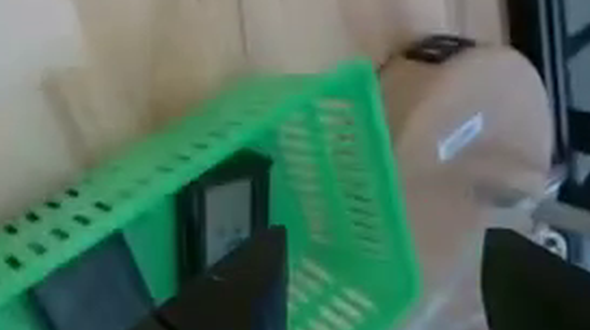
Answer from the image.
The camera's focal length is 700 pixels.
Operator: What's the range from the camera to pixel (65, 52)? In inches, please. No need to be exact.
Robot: Roughly 9 in.
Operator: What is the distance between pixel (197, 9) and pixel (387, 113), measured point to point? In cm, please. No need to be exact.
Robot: It comes to 10 cm.
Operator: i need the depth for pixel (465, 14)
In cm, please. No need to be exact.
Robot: Looks like 36 cm.
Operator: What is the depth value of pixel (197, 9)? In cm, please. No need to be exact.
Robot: About 26 cm from the camera.
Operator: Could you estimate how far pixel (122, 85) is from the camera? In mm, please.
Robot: The depth is 243 mm.
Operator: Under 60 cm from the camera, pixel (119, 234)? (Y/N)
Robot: Y.
